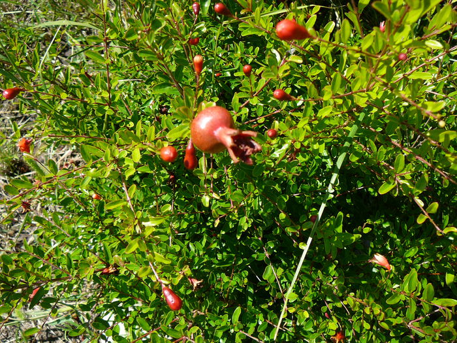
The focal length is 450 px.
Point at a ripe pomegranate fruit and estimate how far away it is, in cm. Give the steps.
Pixel: (222, 135)
Endpoints: (194, 119), (254, 153)
Apparent span = sqrt((254 - 194)^2 + (153 - 119)^2) = 69 px
Physical span: about 5.2 cm
Distance = focal length * physical span / apparent span = 450 * 5.2 / 69 = 33.9 cm
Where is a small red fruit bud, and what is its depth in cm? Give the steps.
Pixel: (291, 31)
Endpoints: (276, 27), (311, 35)
Apparent span = sqrt((311 - 276)^2 + (35 - 27)^2) = 36 px
Physical span: about 2.7 cm
Distance = focal length * physical span / apparent span = 450 * 2.7 / 36 = 33.8 cm
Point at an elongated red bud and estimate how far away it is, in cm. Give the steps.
Pixel: (190, 157)
Endpoints: (190, 139), (190, 170)
Apparent span = 170 - 139 = 31 px
Physical span: about 2.7 cm
Distance = focal length * physical span / apparent span = 450 * 2.7 / 31 = 39.2 cm
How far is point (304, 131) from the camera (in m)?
0.414
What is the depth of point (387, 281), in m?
0.467
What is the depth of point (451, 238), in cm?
46.6
